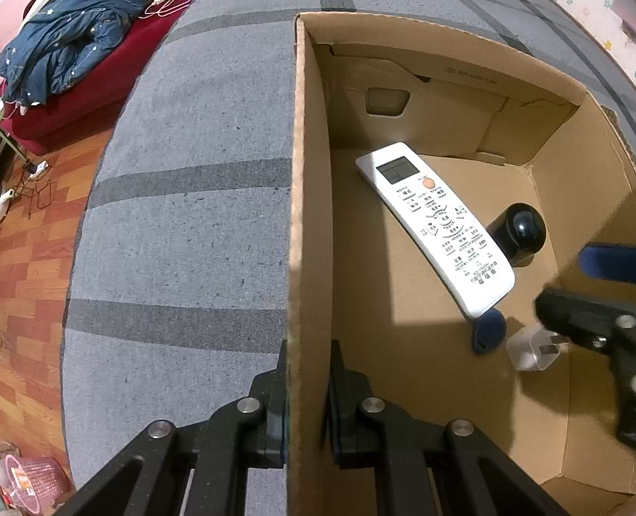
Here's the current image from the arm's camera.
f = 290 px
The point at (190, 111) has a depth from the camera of 0.24 m.
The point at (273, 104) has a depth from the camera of 0.23 m.
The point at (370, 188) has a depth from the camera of 0.20 m.
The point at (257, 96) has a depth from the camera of 0.24 m.
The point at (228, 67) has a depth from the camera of 0.26 m.
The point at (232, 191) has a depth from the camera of 0.20 m.
